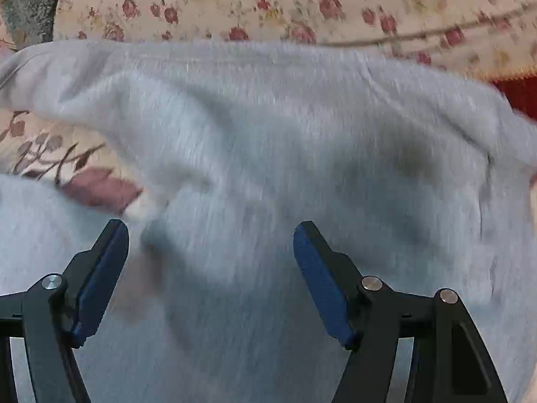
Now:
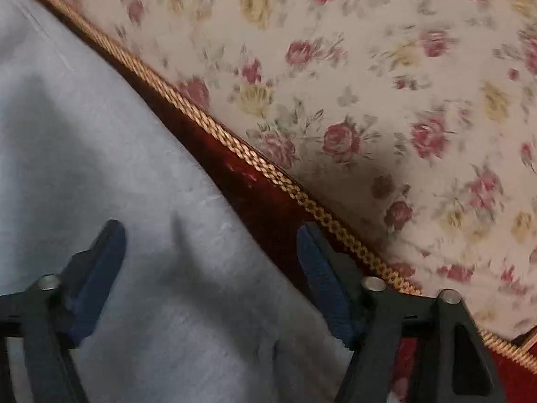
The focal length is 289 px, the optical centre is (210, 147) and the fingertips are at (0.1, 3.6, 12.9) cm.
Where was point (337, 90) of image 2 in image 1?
out of view
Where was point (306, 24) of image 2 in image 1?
out of view
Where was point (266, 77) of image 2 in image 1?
[272, 1]
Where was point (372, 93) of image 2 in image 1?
out of view
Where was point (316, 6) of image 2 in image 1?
out of view
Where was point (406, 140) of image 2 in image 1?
out of view
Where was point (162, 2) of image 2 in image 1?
[187, 0]
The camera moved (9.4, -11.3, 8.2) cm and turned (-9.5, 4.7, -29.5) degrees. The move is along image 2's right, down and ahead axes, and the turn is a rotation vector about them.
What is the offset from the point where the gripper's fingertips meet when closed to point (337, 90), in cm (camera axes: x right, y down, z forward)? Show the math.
Same point in image 1: out of view, so can't triangulate
Depth by eye ≈ 16.8 cm
Right of the camera ≈ 8.0 cm
Down from the camera ≈ -3.6 cm
Offset = (right, down, depth) - fingertips = (8.0, -3.6, 16.8) - (0.1, 3.6, 12.9) = (7.9, -7.2, 3.9) cm
Would closing now pinch that exact spot? no
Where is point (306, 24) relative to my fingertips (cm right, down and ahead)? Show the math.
Same point in image 1: out of view, so can't triangulate
Depth by eye ≈ 16.5 cm
Right of the camera ≈ 6.1 cm
Down from the camera ≈ -7.9 cm
Offset = (right, down, depth) - fingertips = (6.1, -7.9, 16.5) - (0.1, 3.6, 12.9) = (6.0, -11.5, 3.6) cm
Would closing now pinch that exact spot? no
